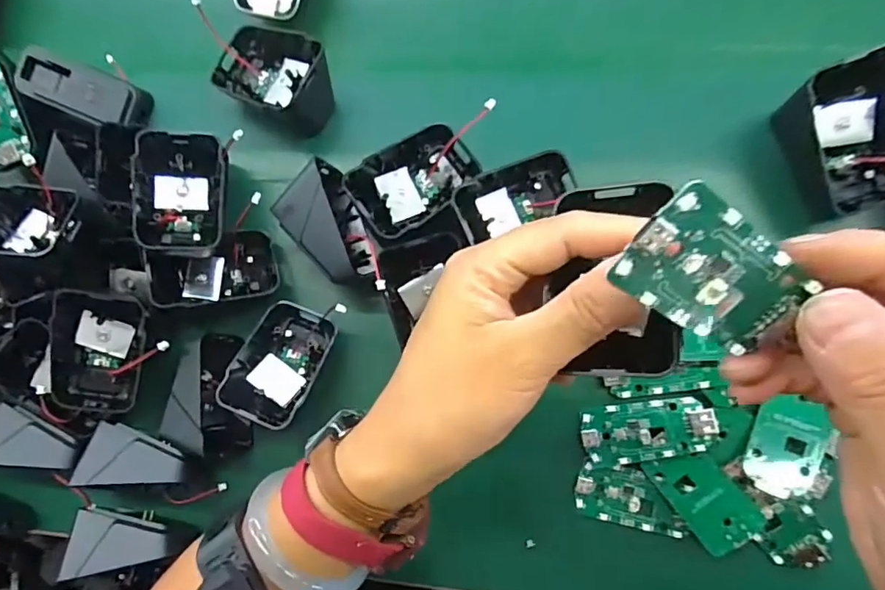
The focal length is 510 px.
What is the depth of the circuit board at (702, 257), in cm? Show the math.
Edges: (650, 218), (784, 333)
True span ≈ 5.0 cm
Apparent span = √((784 - 650)² + (333 - 218)²) = 177 px
Distance from the camera = focal length × true span / apparent span = 510 × 5.0 / 177 = 14.4 cm
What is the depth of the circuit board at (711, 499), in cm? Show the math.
Edges: (674, 458), (743, 546)
True span ≈ 5.8 cm
Apparent span = √((743 - 674)² + (546 - 458)²) = 112 px
Distance from the camera = focal length × true span / apparent span = 510 × 5.8 / 112 = 26.4 cm
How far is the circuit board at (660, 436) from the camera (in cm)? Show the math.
Edges: (580, 439), (720, 422)
True span ≈ 7.4 cm
Apparent span = √((720 - 580)² + (439 - 422)²) = 141 px
Distance from the camera = focal length × true span / apparent span = 510 × 7.4 / 141 = 26.8 cm
